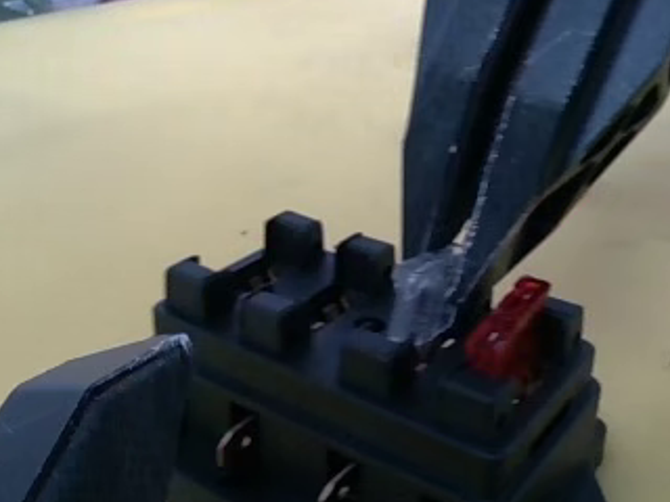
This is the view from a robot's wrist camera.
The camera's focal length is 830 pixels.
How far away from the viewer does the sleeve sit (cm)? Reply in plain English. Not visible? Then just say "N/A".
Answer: N/A
